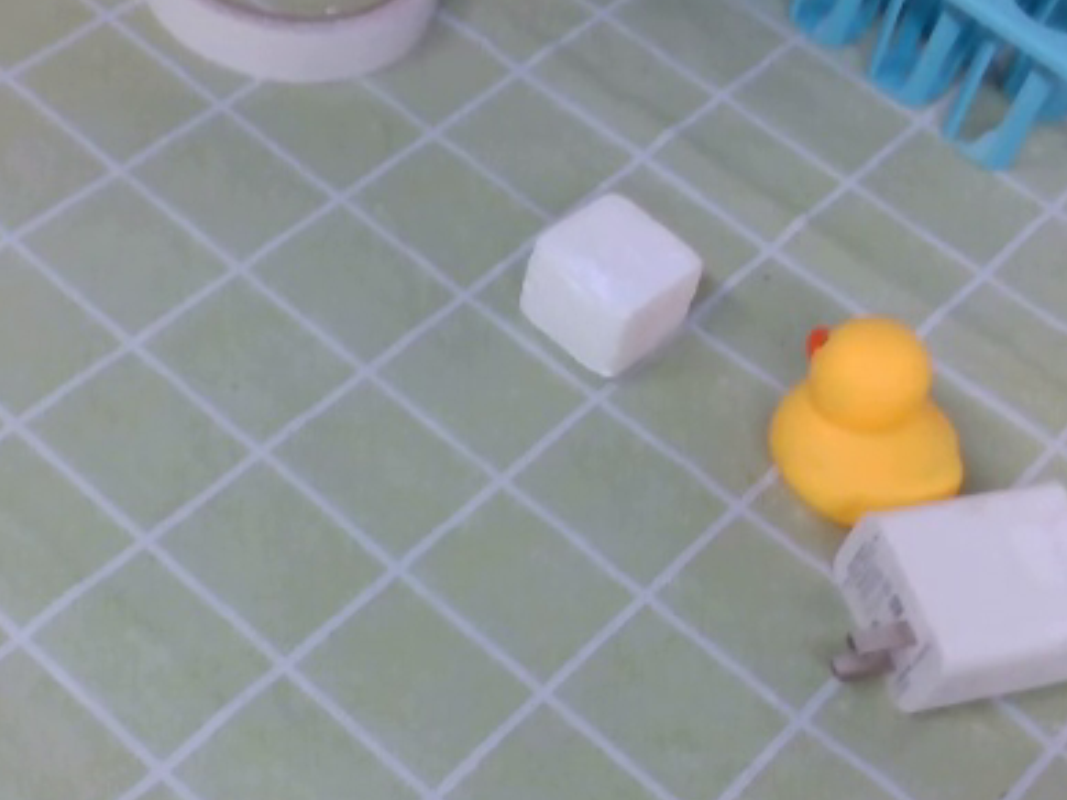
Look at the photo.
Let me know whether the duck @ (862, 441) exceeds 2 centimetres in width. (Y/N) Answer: Y.
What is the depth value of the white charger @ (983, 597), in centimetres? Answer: 39.9 centimetres.
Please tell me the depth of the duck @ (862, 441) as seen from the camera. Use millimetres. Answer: 428 millimetres.
